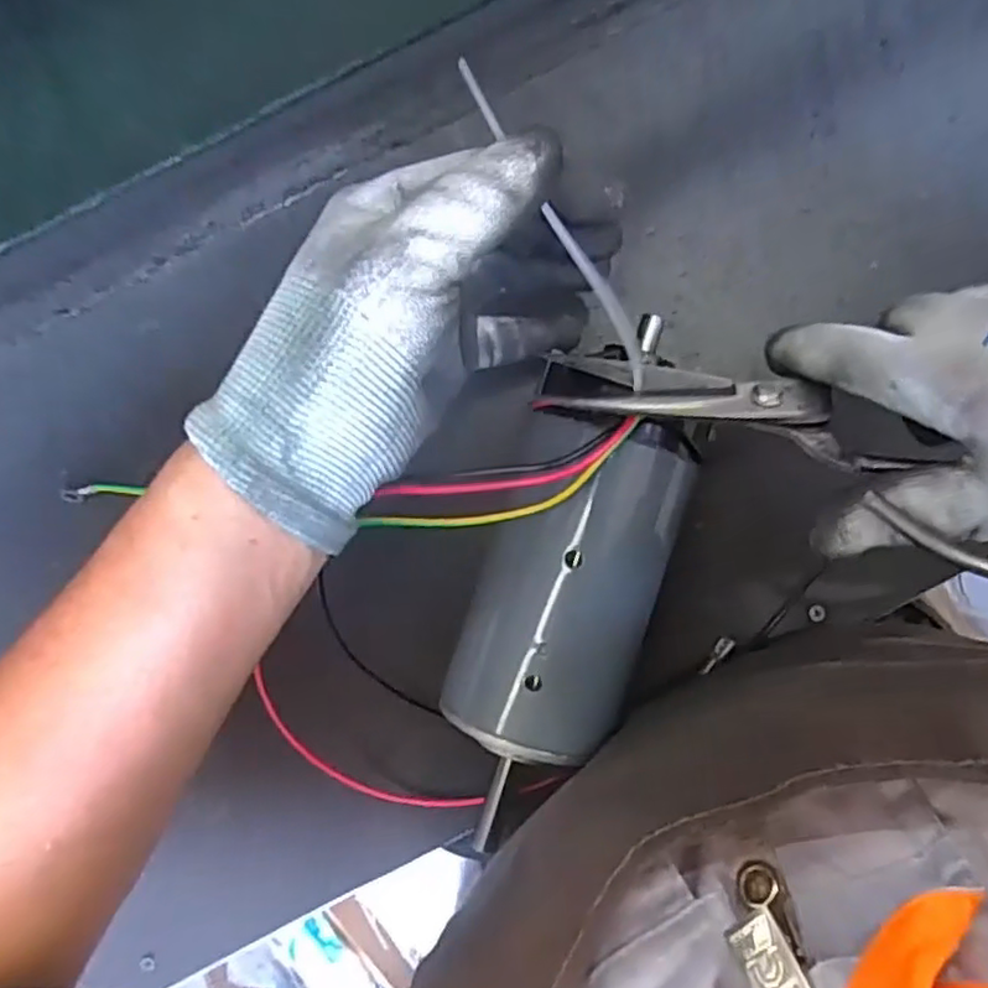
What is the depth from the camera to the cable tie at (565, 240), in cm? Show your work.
Edges: (465, 57), (643, 379)
True size across the line of sight ≈ 12.6 cm
Size in pixels = √((643 − 465)² + (379 − 57)²) = 368 px
Focal length ≈ 780 px
Distance = focal length × true size ÷ size in pixels = 780 × 12.6 ÷ 368 = 26.7 cm
